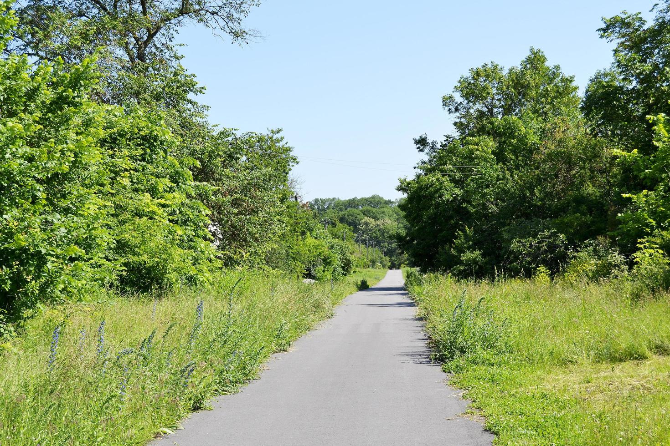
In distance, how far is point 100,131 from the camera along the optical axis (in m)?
11.1

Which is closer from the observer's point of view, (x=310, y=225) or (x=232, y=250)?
(x=232, y=250)

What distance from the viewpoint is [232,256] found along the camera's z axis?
27.4 metres

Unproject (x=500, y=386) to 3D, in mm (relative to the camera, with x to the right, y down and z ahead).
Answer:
(2293, 2267, 7703)

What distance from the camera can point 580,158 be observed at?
2986cm

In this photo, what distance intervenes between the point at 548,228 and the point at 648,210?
10.0m

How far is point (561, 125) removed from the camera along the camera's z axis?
32.4 meters

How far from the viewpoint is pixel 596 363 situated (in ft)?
28.7

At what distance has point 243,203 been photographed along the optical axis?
2828cm

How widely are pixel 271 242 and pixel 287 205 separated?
12.4 m

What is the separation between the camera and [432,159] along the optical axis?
1956 inches

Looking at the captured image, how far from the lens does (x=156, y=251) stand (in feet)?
50.2

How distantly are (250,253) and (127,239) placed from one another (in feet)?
47.7

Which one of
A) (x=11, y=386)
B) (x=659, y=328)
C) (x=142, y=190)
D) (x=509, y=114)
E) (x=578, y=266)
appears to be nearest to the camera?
(x=11, y=386)

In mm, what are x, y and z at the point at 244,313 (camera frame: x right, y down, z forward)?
(-1863, 1863, 11461)

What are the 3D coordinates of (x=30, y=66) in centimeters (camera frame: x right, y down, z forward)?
(-521, -268, 952)

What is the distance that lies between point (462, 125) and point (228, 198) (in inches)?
1120

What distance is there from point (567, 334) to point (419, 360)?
2783 millimetres

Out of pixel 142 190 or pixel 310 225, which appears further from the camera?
pixel 310 225

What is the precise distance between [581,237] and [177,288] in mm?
19872

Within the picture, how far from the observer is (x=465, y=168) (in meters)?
39.8

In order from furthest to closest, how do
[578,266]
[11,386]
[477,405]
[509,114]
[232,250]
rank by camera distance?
[509,114]
[232,250]
[578,266]
[477,405]
[11,386]

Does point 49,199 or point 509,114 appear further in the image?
point 509,114
